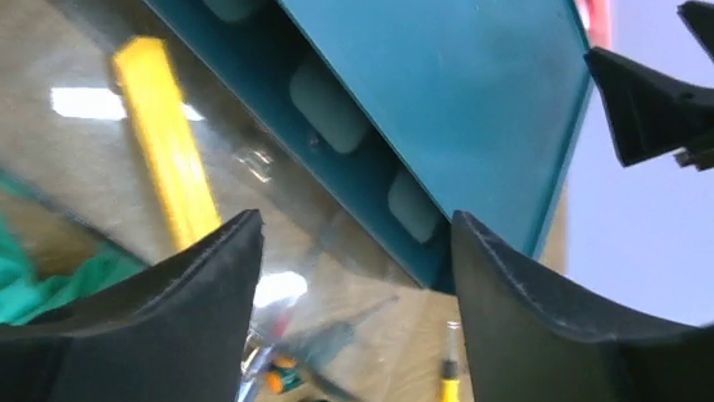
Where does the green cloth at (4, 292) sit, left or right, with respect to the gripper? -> Left.
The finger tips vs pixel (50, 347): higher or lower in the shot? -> Higher.
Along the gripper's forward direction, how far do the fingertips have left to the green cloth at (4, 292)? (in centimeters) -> About 1.6 centimeters.
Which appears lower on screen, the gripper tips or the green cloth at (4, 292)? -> The green cloth at (4, 292).
